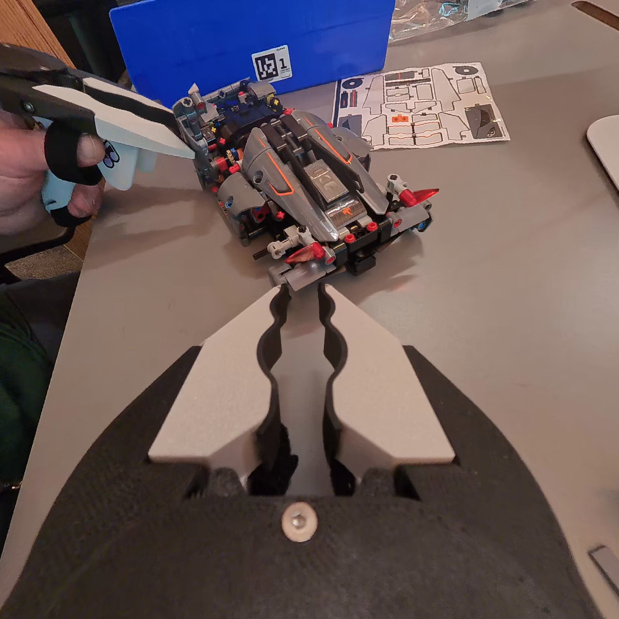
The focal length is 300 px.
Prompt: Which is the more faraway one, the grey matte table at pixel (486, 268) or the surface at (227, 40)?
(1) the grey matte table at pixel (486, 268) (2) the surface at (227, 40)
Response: 2

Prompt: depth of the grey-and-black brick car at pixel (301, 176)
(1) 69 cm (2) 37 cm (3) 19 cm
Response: 3

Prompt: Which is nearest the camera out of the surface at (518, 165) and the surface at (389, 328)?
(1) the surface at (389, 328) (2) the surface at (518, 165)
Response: 1

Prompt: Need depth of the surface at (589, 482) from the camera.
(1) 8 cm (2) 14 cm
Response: 2

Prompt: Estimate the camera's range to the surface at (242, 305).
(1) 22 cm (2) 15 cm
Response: 1

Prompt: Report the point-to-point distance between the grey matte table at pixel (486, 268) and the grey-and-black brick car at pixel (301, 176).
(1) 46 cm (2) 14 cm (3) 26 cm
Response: 2

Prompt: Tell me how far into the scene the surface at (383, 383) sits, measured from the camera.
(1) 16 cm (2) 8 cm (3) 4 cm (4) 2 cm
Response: 2

